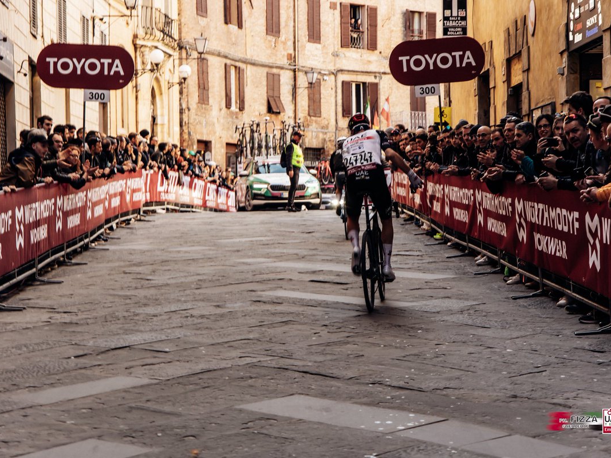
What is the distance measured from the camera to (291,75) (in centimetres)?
5006

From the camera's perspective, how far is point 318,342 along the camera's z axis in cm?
761

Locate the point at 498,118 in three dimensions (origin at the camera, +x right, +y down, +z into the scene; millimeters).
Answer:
(4419, -2524, 24758)

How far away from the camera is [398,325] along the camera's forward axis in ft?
27.5

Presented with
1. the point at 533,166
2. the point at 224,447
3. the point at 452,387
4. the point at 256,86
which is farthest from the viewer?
the point at 256,86

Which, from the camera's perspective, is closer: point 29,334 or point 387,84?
point 29,334

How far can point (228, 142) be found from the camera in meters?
46.1

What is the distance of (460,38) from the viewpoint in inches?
575

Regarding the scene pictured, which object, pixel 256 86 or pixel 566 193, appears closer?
pixel 566 193

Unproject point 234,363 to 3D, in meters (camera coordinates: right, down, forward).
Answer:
(-0.45, 0.85, 6.84)

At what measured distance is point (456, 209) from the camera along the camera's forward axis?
1432 centimetres

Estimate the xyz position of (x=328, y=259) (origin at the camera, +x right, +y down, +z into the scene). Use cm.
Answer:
(29, 38, 1329)

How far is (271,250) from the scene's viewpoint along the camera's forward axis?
14.6 metres

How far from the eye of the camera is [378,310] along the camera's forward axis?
9204 mm

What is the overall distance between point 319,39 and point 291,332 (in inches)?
1728

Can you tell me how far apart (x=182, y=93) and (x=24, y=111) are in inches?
794

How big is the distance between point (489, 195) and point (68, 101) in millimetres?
16634

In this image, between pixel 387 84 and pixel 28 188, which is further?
pixel 387 84

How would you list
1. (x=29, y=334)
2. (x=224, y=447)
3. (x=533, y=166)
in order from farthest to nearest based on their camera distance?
(x=533, y=166) > (x=29, y=334) > (x=224, y=447)

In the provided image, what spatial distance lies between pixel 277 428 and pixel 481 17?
21974 millimetres

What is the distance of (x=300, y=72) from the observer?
5050 centimetres

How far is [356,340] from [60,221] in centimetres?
634

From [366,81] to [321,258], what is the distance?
4037 cm
